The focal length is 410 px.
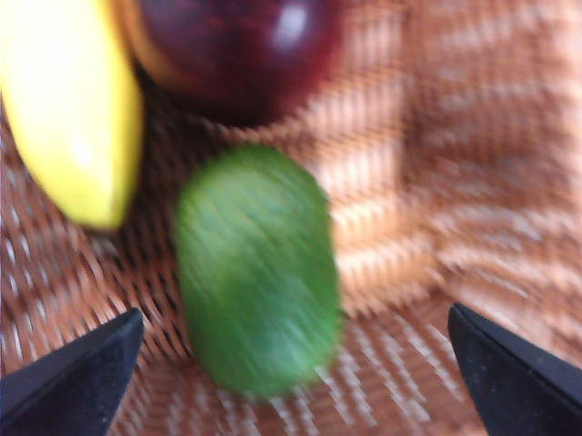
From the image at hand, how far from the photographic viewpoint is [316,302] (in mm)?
126

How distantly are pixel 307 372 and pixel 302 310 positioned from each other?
2.1 cm

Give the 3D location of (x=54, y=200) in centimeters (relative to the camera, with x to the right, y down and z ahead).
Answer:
(-7.4, -0.6, 12.6)

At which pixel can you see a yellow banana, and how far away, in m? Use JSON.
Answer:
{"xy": [74, 119], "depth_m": 0.120}

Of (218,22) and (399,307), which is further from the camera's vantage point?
(399,307)

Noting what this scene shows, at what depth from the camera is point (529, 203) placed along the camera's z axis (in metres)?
0.142

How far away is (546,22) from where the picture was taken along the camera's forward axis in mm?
124

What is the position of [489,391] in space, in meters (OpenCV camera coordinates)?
(0.046, 0.042, 0.100)

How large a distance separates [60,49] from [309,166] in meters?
0.097

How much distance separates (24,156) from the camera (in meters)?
0.123

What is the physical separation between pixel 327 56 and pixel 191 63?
0.039m

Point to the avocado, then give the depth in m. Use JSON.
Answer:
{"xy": [256, 273], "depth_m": 0.118}

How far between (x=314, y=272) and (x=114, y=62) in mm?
87

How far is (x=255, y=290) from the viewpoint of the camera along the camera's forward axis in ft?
0.388

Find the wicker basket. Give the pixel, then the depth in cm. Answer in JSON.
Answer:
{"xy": [409, 182], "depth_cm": 18.4}

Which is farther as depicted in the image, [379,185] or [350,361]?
[379,185]

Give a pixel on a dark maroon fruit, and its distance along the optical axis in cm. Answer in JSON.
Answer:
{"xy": [237, 46], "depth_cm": 10.6}

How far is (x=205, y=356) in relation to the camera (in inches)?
5.00

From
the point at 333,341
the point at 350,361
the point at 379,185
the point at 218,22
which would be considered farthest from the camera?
the point at 379,185

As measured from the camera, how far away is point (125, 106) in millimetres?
128

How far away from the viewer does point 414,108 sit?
175 millimetres
